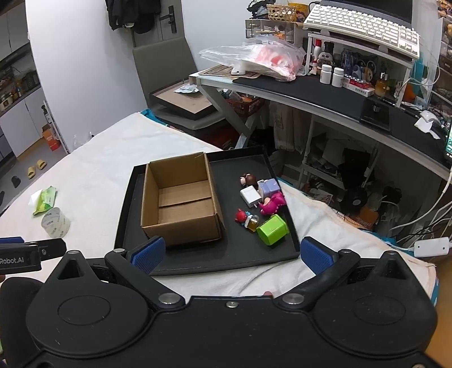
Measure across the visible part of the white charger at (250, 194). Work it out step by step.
Actual size ≈ 5.3 cm
Opposite edges: (245, 187), (256, 204)
Size in the image = √((256 − 245)² + (204 − 187)²) = 20 px
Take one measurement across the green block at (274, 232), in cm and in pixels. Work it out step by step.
Actual size ≈ 5.0 cm
Opposite edges: (265, 221), (279, 239)
Size in the image = √((279 − 265)² + (239 − 221)²) = 23 px
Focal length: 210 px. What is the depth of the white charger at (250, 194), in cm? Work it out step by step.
Distance = focal length × actual size / size in the image = 210 × 5.3 / 20 = 55.6 cm
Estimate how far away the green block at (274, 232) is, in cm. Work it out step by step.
Distance = focal length × actual size / size in the image = 210 × 5.0 / 23 = 45.7 cm
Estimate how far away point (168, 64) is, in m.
1.065
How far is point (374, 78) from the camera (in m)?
0.537
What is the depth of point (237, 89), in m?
0.561
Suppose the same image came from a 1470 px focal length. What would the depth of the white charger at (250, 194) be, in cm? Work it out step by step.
Distance = focal length × actual size / size in the image = 1470 × 5.3 / 20 = 389.6 cm
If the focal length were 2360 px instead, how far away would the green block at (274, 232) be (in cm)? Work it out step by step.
Distance = focal length × actual size / size in the image = 2360 × 5.0 / 23 = 513.0 cm
